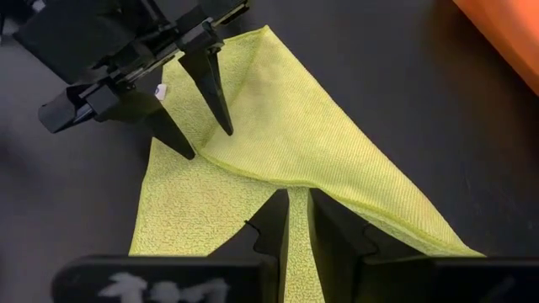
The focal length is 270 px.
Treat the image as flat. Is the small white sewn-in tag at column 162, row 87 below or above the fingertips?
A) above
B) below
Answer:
A) above
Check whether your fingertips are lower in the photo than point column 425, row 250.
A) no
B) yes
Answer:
A) no
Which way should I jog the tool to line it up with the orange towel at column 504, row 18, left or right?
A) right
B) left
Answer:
A) right
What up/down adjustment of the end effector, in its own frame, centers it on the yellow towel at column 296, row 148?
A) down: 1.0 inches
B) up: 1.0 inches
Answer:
A) down: 1.0 inches
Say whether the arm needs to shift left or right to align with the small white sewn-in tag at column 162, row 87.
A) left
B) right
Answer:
A) left
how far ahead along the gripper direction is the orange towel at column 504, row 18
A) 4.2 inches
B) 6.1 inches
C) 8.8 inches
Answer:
B) 6.1 inches
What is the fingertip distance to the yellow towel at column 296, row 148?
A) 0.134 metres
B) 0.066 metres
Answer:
A) 0.134 metres
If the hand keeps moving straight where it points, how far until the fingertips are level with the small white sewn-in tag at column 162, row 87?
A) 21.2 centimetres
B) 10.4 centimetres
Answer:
A) 21.2 centimetres
